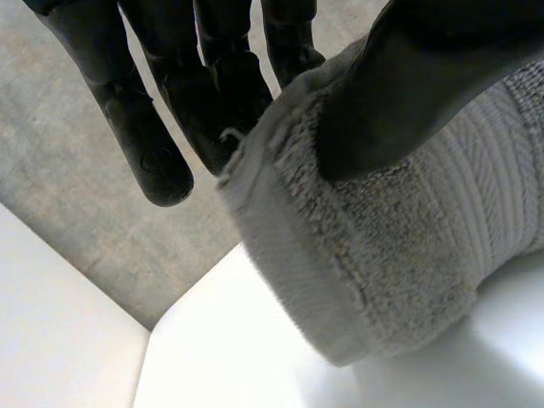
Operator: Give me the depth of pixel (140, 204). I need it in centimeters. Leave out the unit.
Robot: 58.8
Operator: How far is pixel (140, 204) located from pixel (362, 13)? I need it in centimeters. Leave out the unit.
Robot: 47.5
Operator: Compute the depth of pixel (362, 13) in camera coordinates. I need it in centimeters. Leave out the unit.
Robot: 60.6
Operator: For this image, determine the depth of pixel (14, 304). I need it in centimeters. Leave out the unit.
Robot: 41.8
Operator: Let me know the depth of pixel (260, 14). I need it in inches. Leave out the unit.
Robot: 22.6
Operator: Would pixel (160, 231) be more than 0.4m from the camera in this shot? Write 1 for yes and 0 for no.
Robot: 1
